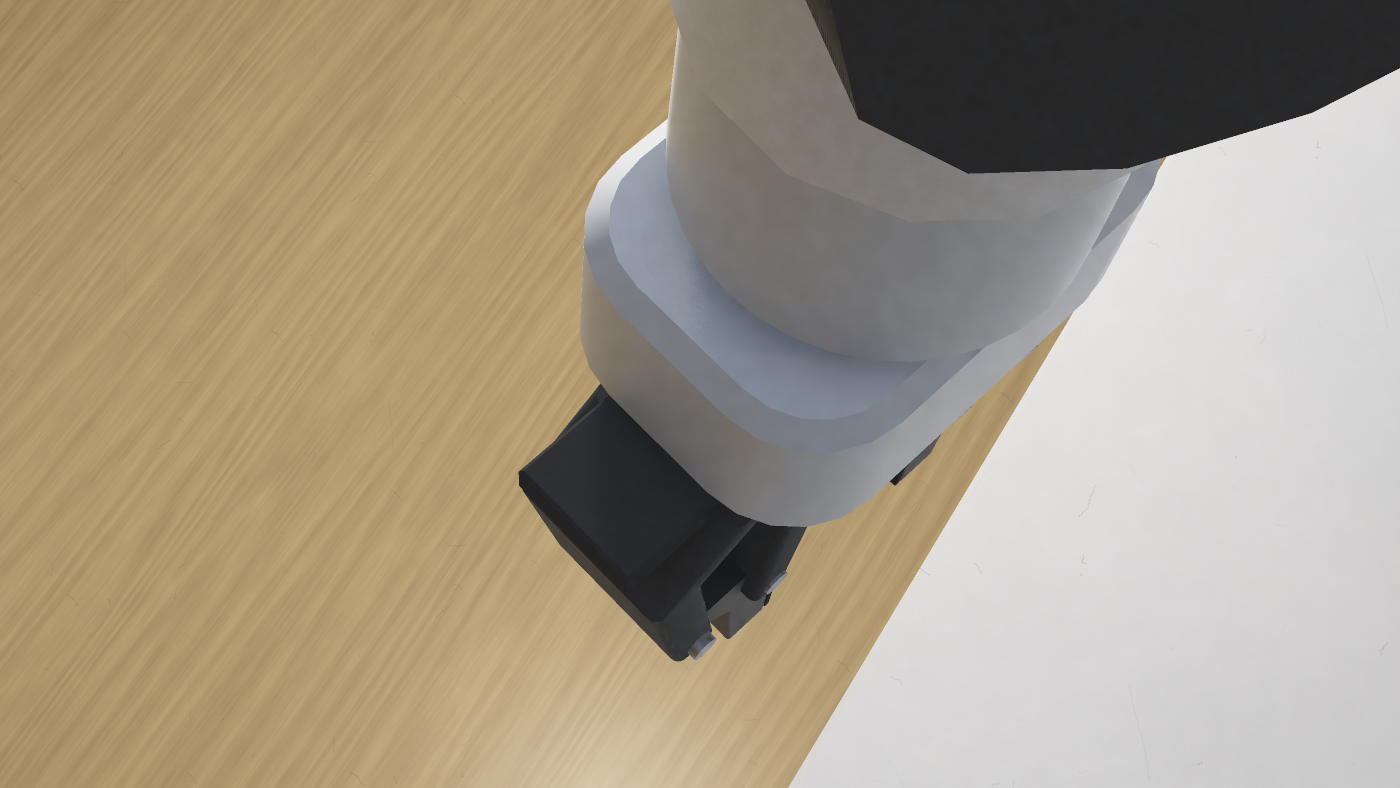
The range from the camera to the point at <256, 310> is 1.4m.
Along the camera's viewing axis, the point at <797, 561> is 1.3m out.
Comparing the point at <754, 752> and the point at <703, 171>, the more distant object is the point at <754, 752>.
